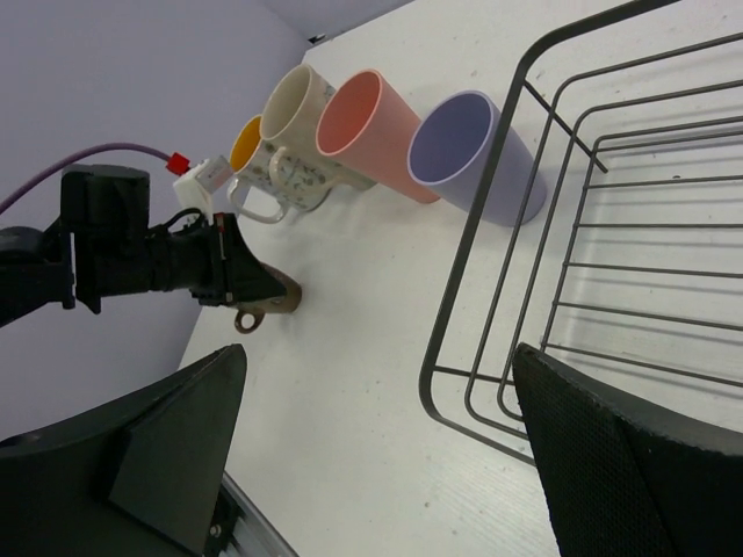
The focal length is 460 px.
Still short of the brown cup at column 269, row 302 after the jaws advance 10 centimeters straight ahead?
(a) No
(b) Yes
b
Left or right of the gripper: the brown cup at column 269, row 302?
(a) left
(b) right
a
